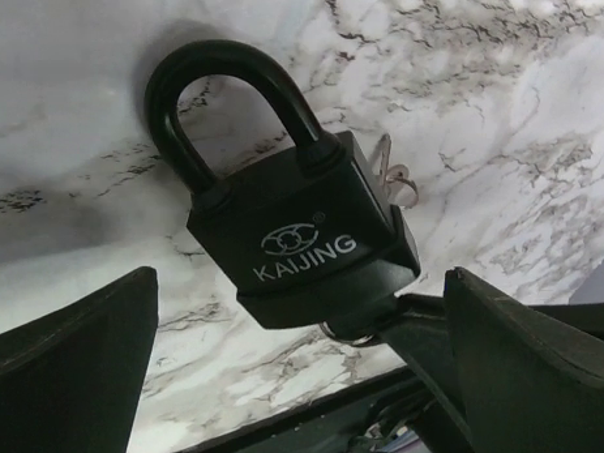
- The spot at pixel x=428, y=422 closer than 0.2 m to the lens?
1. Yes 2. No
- 2
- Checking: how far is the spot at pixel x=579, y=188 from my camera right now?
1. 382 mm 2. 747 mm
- 1
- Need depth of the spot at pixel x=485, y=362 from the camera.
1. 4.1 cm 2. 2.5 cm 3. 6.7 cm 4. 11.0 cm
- 4
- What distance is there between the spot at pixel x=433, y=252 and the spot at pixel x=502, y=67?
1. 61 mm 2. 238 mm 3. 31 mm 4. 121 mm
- 4
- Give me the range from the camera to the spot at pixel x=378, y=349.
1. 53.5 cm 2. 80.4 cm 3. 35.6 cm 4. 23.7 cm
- 3
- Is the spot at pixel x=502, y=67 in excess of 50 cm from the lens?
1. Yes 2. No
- 2
